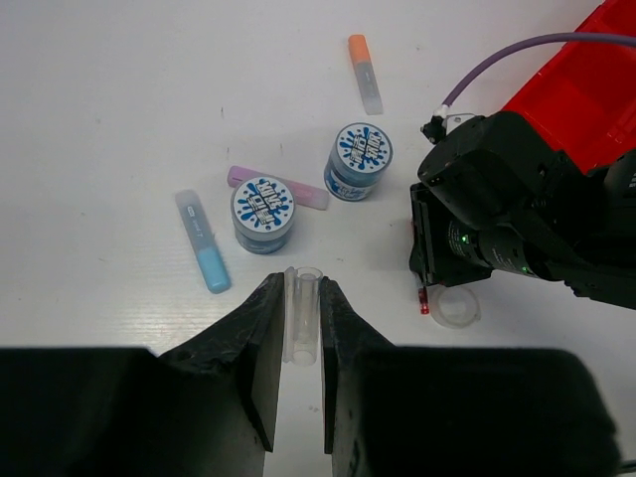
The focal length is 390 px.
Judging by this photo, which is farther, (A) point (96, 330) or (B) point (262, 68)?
(B) point (262, 68)

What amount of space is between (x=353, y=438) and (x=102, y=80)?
0.544m

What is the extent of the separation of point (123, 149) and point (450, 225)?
0.367m

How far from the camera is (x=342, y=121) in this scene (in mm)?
502

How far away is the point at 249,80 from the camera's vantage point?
499 millimetres

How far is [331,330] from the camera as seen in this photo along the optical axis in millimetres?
92

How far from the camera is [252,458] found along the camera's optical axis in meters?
0.080

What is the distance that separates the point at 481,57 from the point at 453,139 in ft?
1.341

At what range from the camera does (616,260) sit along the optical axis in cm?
19.9

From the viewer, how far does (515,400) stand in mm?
31

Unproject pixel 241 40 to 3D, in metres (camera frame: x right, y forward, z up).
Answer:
(-0.101, 0.516, 0.269)

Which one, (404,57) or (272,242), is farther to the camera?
(404,57)

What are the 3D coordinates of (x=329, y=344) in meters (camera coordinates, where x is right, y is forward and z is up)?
(0.002, 0.083, -0.022)

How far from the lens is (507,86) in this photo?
563 mm

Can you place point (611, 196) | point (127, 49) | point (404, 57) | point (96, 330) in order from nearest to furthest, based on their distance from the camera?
1. point (611, 196)
2. point (96, 330)
3. point (127, 49)
4. point (404, 57)

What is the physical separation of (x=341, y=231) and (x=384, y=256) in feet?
0.191

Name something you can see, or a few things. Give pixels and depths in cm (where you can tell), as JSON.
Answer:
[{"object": "orange-capped tube", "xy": [365, 75], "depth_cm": 51.7}, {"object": "blue-capped tube", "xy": [204, 243], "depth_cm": 41.2}, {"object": "pink tube", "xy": [303, 194], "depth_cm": 45.1}, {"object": "clear tube", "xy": [303, 323]}]

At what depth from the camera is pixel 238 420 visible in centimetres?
6.1
